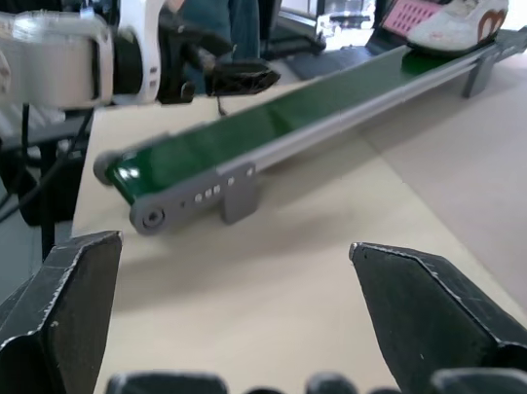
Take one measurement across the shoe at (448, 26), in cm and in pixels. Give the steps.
True span ≈ 11.8 cm
Opposite edges: (416, 26), (501, 26)
Span in the image = 501 − 416 = 85 px
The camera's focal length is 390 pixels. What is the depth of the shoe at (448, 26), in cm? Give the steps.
Depth = focal length × true span ÷ span in the image = 390 × 11.8 ÷ 85 = 54.1 cm
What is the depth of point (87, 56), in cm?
27.1
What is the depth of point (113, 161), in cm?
36.5
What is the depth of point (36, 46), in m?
0.245
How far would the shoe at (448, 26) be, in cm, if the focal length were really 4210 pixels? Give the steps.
Depth = focal length × true span ÷ span in the image = 4210 × 11.8 ÷ 85 = 584.4 cm
